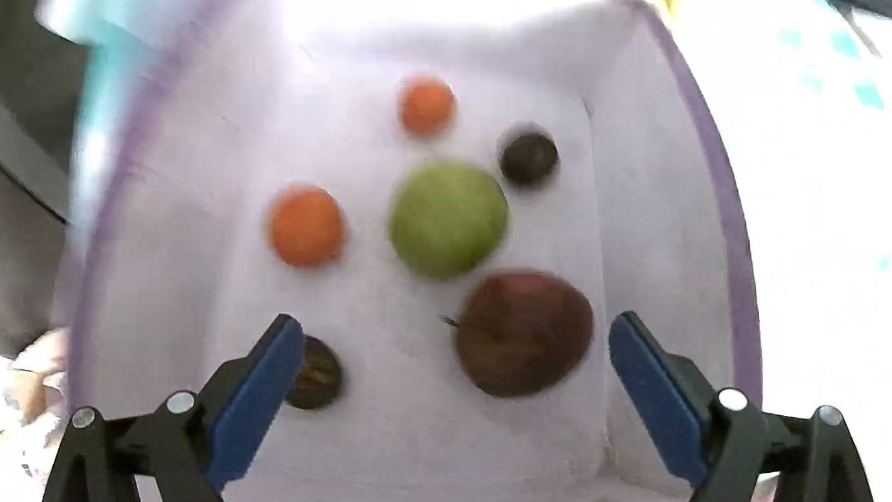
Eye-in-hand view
[request] If someone said the dark round fruit at (528, 157) is farther from the camera than the red apple at (523, 335), would they be right or wrong?
[reply] right
[request] If someone wrongly assumed the red apple at (523, 335) and the smaller orange at (427, 105) were equally far from the camera, would they overestimate or underestimate how big the smaller orange at (427, 105) is compared with the red apple at (523, 335)?
[reply] underestimate
[request] Would a gripper nudging the white box at (666, 185) straight to the image's vertical midline push it right or left?
[reply] left
[request] A horizontal line sweeps down the photo from the top edge. Which of the red apple at (523, 335) or the smaller orange at (427, 105) does it touch first?
[reply] the smaller orange
[request] Going from the bottom of the image toward the top, which do you get to later: the big green apple at (447, 227) or the smaller orange at (427, 105)?
[reply] the smaller orange
